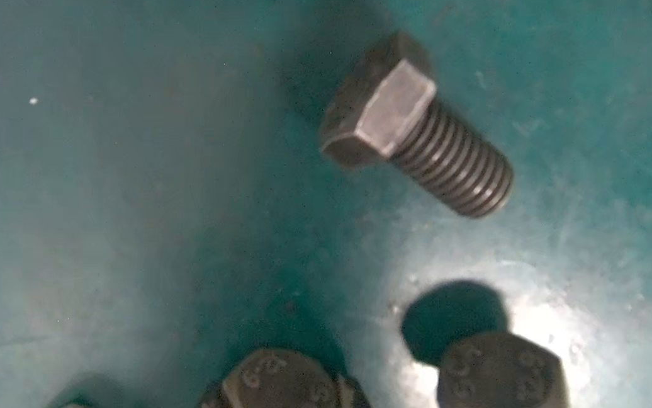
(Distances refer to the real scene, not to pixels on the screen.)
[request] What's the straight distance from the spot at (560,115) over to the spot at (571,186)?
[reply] Approx. 0.6 inches.
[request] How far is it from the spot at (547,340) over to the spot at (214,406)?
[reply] Approx. 2.8 inches.
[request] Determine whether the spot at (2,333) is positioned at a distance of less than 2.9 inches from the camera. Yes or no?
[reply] No.
